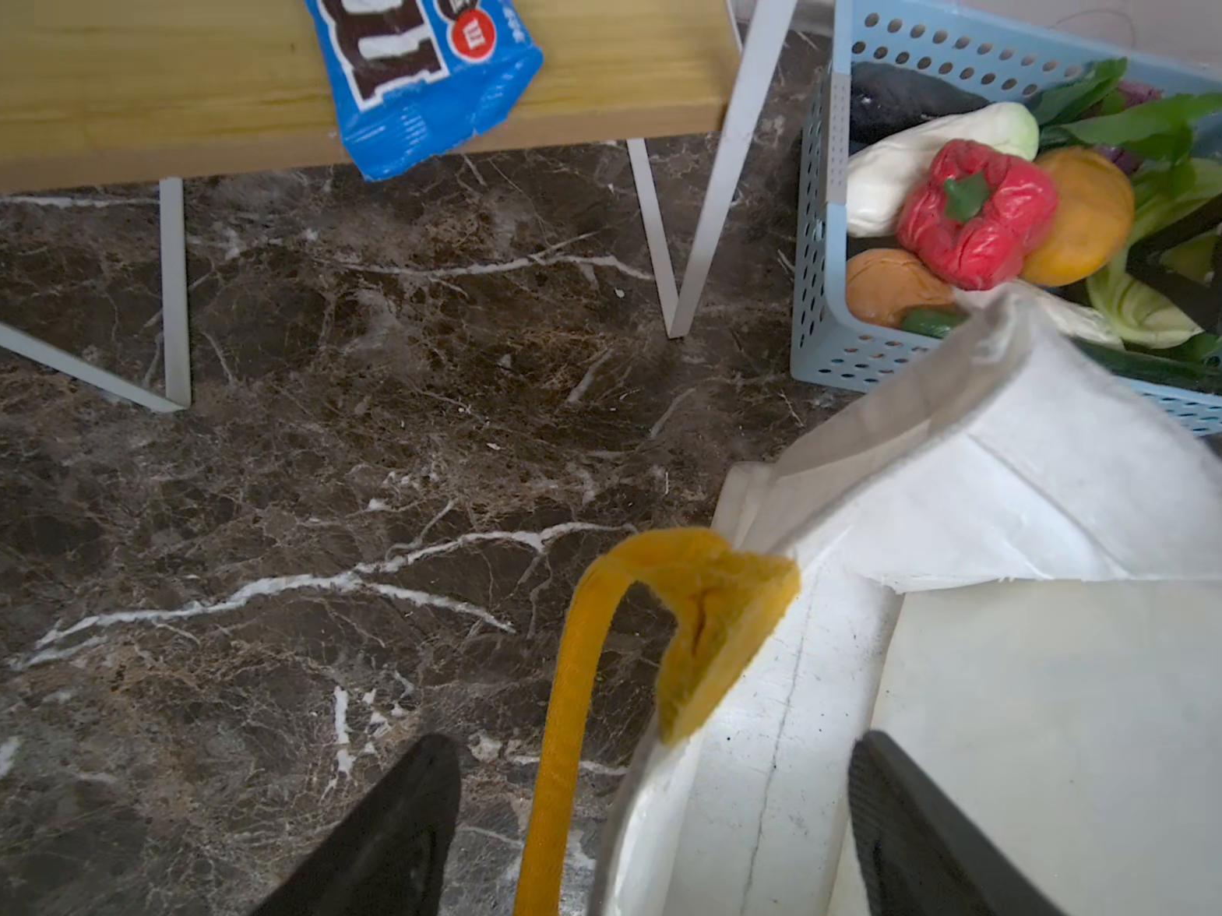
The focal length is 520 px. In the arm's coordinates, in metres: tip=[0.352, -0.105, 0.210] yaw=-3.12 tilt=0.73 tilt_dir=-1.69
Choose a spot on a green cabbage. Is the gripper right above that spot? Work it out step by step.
Green cabbage: pixel (1142, 316)
Spot straight below the gripper: (646, 770)
Gap right in the picture ≈ 0.322 m
Gap up in the picture ≈ 0.186 m
Picture right, in the arm's axes = (cos(yaw), sin(yaw)) = (cos(-3.12), sin(-3.12)) = (-1.000, -0.022)
Picture up, in the arm's axes = (-sin(yaw), cos(yaw)) = (0.022, -1.000)
Move = gap right × picture right + gap up × picture up = 0.322 × (-1.000, -0.022) + 0.186 × (0.022, -1.000) = (-0.318, -0.193) m
New position = tip + move = (0.352, -0.105) + (-0.318, -0.193) = (0.034, -0.298) m
Length of the move = √((-0.318)² + (-0.193)²) = 0.372 m
Lined up (within 0.02 m)? 0.372 ≥ 0.02, so no
